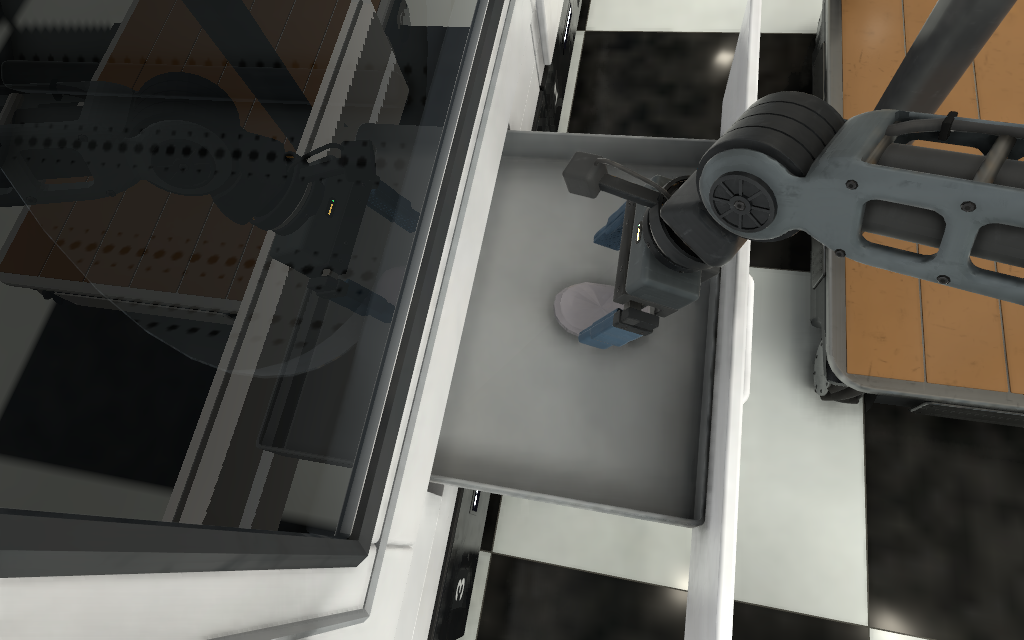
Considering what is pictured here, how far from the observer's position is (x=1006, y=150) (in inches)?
11.27

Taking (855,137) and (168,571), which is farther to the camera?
(855,137)

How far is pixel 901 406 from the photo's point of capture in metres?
0.855

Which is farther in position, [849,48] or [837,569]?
[849,48]

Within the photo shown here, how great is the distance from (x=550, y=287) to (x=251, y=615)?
18.17 inches

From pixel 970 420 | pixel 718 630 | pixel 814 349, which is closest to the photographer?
pixel 718 630

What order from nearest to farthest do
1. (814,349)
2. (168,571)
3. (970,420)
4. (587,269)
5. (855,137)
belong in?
(168,571), (855,137), (587,269), (970,420), (814,349)

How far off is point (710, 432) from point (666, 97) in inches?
31.32

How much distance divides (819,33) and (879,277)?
48.6cm

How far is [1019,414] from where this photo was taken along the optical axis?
72.4 centimetres

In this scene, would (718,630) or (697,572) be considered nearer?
(718,630)

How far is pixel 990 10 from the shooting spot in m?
0.542

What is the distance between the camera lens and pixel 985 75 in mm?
873

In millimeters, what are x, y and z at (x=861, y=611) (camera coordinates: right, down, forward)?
(452, 377, 771)

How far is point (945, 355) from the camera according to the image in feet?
2.420

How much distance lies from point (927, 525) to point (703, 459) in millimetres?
501

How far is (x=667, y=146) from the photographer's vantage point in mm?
647

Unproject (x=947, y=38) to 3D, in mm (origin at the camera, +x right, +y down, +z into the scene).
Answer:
(422, -273, 577)

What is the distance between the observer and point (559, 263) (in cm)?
65.4

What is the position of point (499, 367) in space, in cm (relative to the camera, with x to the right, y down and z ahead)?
(-1.3, 4.9, 62.0)

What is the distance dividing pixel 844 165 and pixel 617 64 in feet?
3.144

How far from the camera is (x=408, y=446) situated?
37.2 centimetres
